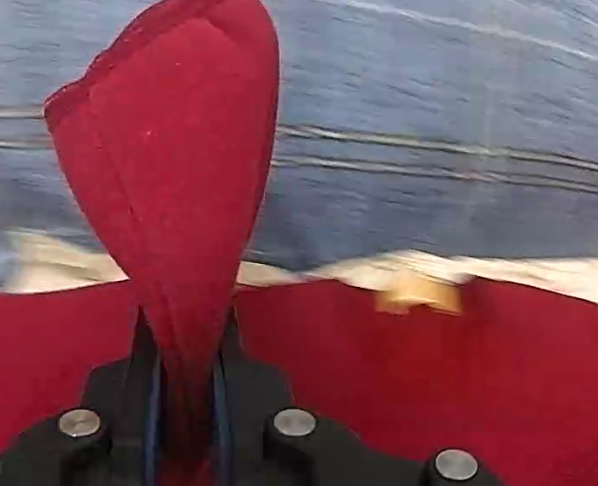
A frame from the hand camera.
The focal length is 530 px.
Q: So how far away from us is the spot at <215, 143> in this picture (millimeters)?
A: Approximately 98 mm.
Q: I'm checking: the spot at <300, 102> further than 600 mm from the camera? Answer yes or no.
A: No.
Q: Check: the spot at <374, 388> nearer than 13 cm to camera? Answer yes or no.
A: No.
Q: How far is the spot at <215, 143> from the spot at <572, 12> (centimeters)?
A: Approximately 27.2 cm.
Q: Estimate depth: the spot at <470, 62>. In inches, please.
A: Approximately 10.4 in.
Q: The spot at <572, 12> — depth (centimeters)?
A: Approximately 26.3 cm.
